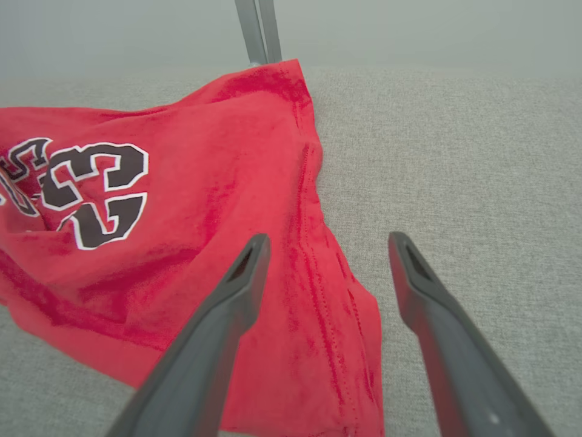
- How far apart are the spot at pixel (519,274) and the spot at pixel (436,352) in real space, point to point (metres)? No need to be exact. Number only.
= 0.13
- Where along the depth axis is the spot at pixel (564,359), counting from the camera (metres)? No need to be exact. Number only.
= 0.13
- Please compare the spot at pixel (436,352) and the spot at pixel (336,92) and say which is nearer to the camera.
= spot at pixel (436,352)
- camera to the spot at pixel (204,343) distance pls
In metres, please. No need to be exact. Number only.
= 0.07
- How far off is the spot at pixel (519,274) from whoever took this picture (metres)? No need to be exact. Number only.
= 0.16
